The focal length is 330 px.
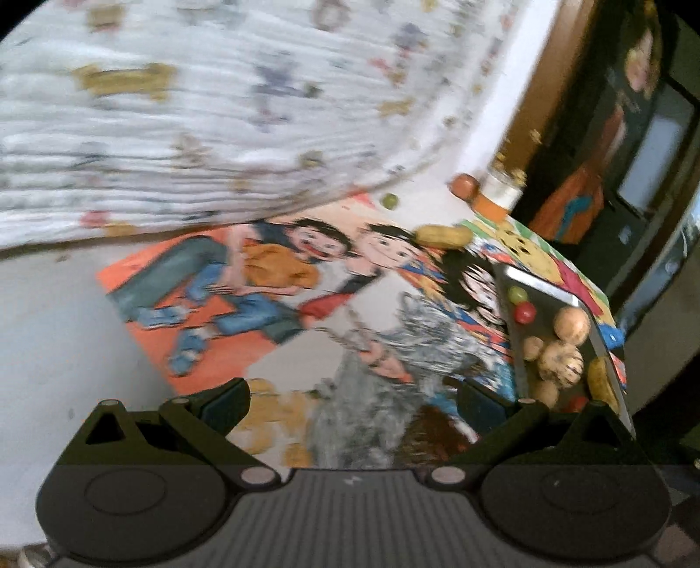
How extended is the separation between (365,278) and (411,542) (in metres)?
0.307

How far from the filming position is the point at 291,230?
0.354 m

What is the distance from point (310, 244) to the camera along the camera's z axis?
351 mm

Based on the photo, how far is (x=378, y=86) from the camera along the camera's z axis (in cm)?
29.8

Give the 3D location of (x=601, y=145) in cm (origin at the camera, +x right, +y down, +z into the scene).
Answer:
(89.4, -56.9, 80.8)

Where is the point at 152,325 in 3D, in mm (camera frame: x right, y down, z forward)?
(-148, 17, 206)

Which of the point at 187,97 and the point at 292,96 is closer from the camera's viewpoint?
the point at 187,97

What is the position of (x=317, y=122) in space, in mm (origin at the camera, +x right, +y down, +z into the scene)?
(-34, -174, 277)

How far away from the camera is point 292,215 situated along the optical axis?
373 mm

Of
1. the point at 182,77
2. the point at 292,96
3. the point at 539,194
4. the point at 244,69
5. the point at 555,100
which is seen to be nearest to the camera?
the point at 182,77

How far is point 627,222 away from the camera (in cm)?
140.0

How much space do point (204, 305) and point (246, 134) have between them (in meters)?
0.144

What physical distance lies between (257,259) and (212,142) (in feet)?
0.392

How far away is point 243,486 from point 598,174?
1429 mm

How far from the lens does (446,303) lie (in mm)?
350

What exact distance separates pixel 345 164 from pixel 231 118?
6.70 inches

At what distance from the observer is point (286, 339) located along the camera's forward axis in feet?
0.791

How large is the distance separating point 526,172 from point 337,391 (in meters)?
0.775

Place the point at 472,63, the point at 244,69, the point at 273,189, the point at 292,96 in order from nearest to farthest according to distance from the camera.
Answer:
the point at 244,69 < the point at 292,96 < the point at 273,189 < the point at 472,63

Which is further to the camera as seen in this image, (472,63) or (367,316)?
(472,63)

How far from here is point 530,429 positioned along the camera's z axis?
0.071m

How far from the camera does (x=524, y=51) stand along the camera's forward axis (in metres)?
0.500

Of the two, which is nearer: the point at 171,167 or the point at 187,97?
the point at 187,97
